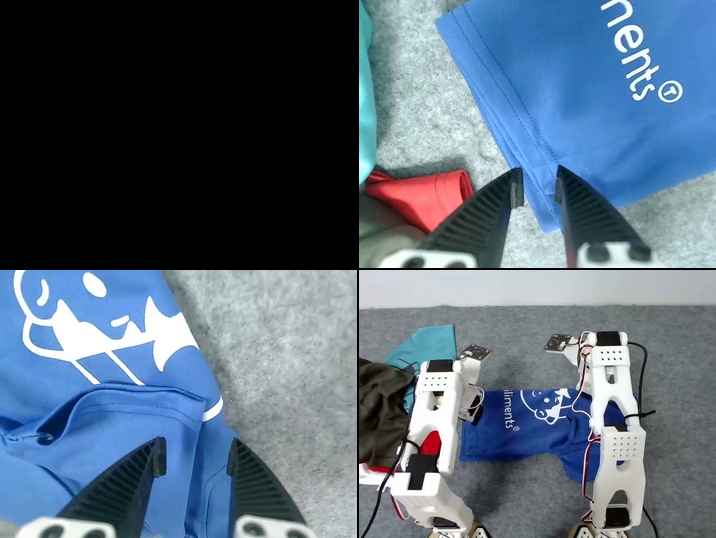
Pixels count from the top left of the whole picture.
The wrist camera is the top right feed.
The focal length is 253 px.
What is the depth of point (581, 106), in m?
0.146
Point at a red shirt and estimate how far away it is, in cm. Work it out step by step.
Location: (420, 192)
Opposite edges: (419, 176), (419, 229)
Apparent size = 229 - 176 = 53 px
Actual size ~ 3.4 cm
Depth = focal length * actual size / apparent size = 253 * 3.4 / 53 = 16.2 cm
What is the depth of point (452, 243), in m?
0.081
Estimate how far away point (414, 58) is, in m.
0.148
